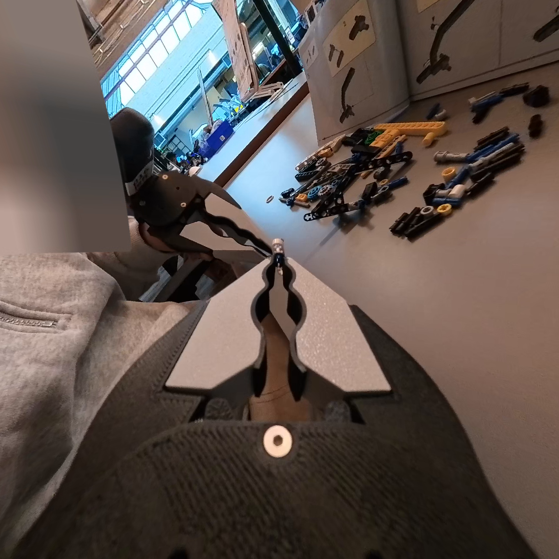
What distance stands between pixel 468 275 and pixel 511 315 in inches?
1.08

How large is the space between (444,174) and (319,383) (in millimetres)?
177

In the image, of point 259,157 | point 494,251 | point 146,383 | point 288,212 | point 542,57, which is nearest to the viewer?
point 146,383

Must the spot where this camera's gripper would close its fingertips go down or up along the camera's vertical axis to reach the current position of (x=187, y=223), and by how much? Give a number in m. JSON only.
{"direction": "up", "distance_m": 0.050}

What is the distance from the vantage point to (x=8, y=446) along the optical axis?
0.124 metres

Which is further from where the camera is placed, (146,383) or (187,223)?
(187,223)

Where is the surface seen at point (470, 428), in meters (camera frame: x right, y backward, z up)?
(0.073, -0.089, -0.057)

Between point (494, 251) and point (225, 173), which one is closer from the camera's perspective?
point (494, 251)

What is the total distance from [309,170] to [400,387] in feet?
1.141

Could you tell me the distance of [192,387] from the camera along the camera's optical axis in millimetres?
64

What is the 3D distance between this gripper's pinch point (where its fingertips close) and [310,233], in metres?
0.110

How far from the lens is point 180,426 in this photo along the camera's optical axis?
0.185 ft

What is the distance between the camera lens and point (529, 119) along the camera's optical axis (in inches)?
6.08

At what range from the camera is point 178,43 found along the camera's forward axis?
4652 millimetres

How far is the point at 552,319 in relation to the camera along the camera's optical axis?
3.62 inches

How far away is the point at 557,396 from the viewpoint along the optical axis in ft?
0.263

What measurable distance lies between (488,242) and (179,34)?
689.0 cm

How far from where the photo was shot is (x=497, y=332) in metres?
0.101

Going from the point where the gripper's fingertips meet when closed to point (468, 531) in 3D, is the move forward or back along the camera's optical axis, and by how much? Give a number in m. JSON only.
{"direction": "back", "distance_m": 0.114}

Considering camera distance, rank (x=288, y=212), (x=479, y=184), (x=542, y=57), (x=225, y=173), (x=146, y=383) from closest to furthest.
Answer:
(x=146, y=383), (x=479, y=184), (x=542, y=57), (x=288, y=212), (x=225, y=173)

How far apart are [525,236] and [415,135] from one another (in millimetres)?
166

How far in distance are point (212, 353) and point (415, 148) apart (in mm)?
252

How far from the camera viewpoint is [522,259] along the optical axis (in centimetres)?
11.0

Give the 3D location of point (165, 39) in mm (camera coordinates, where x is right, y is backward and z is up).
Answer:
(-2234, -4597, 4711)

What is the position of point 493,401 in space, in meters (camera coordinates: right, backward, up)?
(0.081, -0.089, -0.046)

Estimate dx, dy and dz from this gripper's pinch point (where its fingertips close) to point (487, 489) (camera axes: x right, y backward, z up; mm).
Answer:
(42, 106, -56)

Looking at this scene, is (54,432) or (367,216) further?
(367,216)
